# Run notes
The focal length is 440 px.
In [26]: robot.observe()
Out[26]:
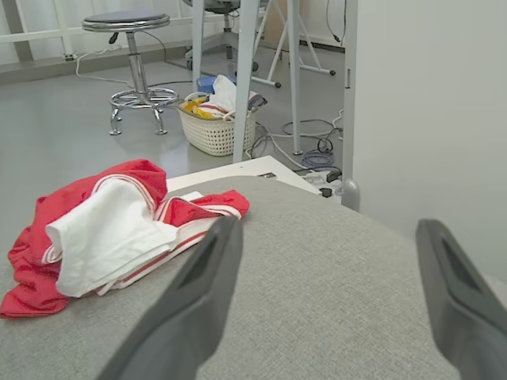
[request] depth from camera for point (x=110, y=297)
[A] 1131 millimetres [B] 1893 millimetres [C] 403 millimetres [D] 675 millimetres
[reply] [C] 403 millimetres
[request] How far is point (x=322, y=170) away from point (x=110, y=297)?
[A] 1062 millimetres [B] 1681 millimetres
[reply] [A] 1062 millimetres
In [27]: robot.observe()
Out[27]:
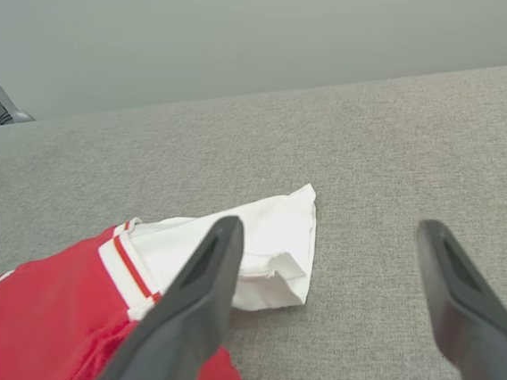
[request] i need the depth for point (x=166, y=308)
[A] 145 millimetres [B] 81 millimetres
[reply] [B] 81 millimetres
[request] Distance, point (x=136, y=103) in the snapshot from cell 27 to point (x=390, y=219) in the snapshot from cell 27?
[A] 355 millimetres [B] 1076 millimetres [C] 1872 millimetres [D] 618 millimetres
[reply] [D] 618 millimetres
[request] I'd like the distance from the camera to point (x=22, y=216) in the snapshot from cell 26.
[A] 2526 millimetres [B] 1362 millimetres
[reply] [B] 1362 millimetres
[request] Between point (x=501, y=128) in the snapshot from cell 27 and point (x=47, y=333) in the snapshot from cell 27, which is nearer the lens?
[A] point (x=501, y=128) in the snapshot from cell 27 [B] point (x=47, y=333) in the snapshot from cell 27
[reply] [B] point (x=47, y=333) in the snapshot from cell 27
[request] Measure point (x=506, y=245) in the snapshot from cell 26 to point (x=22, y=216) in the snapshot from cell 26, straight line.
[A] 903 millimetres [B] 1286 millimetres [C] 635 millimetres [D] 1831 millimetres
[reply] [B] 1286 millimetres
